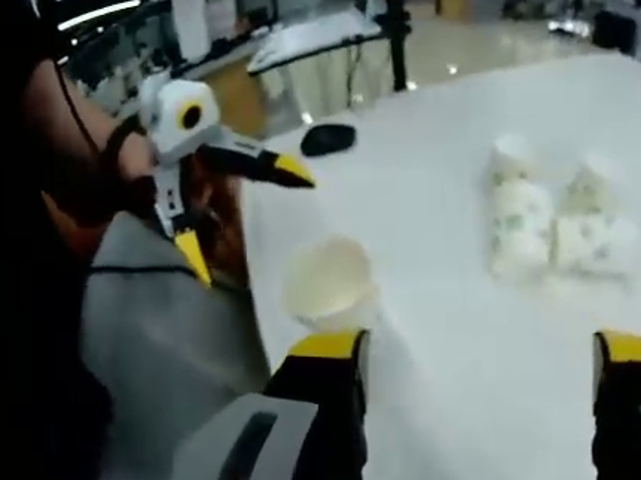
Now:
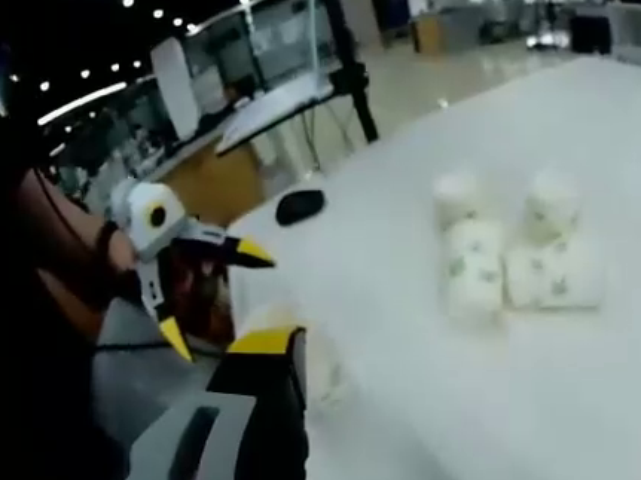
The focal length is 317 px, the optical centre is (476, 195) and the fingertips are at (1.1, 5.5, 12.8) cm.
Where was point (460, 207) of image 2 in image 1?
[514, 166]
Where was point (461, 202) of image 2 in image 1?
[517, 162]
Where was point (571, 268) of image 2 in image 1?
[614, 239]
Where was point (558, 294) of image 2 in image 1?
[599, 260]
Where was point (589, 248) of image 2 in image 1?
[630, 227]
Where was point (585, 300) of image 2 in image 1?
[619, 271]
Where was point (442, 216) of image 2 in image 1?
[495, 171]
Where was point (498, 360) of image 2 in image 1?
[536, 313]
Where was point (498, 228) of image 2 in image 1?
[548, 193]
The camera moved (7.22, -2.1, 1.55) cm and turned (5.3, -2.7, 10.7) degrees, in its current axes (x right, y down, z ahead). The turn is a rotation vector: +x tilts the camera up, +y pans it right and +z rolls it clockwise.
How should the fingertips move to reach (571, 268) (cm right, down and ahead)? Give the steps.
Match in image 1: (614, 239)
Lens distortion: too large to triangulate
Depth ≈ 24.9 cm
Right of the camera ≈ 7.8 cm
Down from the camera ≈ 6.0 cm
Offset = (right, down, depth) − fingertips = (7.8, 6.0, 24.9) − (1.1, 5.5, 12.8) = (6.7, 0.5, 12.1) cm
If I closed now, would that point be between the fingertips? no
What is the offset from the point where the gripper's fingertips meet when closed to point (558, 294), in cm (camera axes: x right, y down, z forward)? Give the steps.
Match in image 1: (599, 260)
Lens distortion: too large to triangulate
Depth ≈ 25.2 cm
Right of the camera ≈ 6.9 cm
Down from the camera ≈ 8.4 cm
Offset = (right, down, depth) − fingertips = (6.9, 8.4, 25.2) − (1.1, 5.5, 12.8) = (5.8, 2.9, 12.4) cm
If I closed now, would that point be between the fingertips? no
